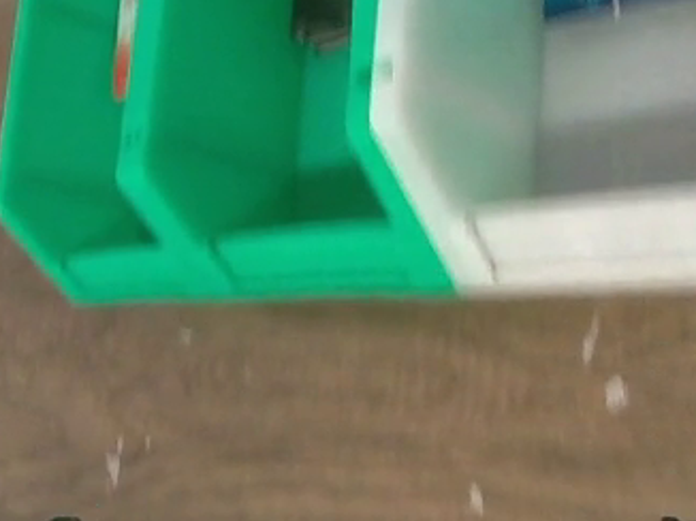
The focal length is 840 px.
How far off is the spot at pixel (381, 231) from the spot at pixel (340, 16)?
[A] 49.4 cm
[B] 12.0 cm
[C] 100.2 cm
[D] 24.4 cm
B
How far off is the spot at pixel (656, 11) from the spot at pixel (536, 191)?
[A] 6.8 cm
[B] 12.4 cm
A
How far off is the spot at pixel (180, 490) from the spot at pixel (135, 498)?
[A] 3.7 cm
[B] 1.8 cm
A
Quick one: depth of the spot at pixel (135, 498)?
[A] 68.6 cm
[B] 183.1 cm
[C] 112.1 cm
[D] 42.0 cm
D
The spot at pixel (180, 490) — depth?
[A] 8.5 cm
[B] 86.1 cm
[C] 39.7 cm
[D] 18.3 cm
C
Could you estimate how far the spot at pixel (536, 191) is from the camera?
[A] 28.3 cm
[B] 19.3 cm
A
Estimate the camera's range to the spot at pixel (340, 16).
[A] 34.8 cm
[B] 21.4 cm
A
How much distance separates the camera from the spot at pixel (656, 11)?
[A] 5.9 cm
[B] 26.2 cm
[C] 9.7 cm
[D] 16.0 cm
B
